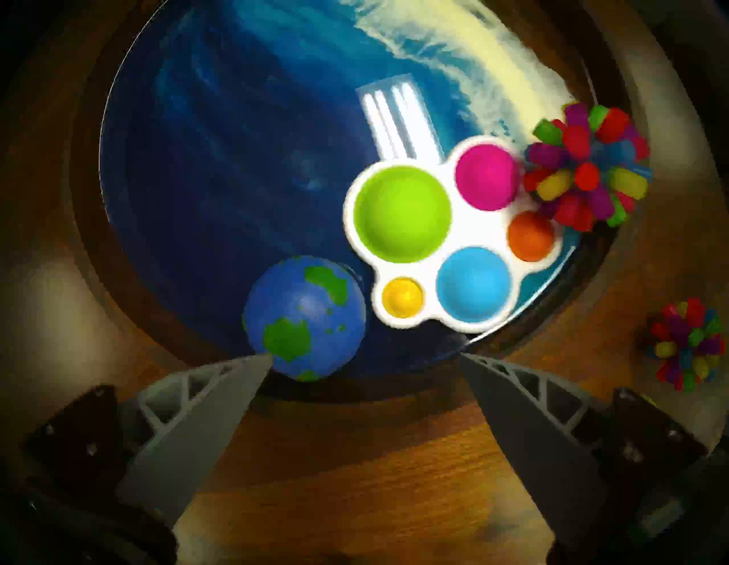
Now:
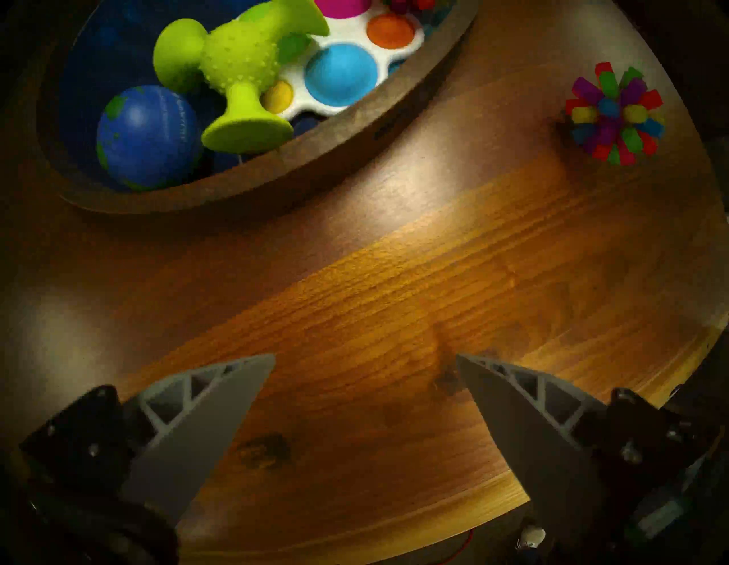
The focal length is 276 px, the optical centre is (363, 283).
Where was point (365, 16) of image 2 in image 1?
[509, 211]
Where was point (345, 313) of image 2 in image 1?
[424, 482]
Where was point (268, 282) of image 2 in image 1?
[359, 450]
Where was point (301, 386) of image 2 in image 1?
[371, 527]
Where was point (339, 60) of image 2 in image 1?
[477, 274]
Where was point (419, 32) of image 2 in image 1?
[559, 243]
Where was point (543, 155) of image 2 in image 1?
[617, 362]
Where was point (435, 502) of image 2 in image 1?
out of view
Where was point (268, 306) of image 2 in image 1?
[355, 469]
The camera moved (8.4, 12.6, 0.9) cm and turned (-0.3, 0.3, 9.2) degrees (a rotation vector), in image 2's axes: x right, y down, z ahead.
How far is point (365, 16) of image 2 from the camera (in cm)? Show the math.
In image 1: (509, 211)
Lens distortion: too large to triangulate
Depth ≈ 16.4 cm
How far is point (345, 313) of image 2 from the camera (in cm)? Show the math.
In image 1: (424, 482)
Lens distortion: too large to triangulate
Depth ≈ 19.5 cm
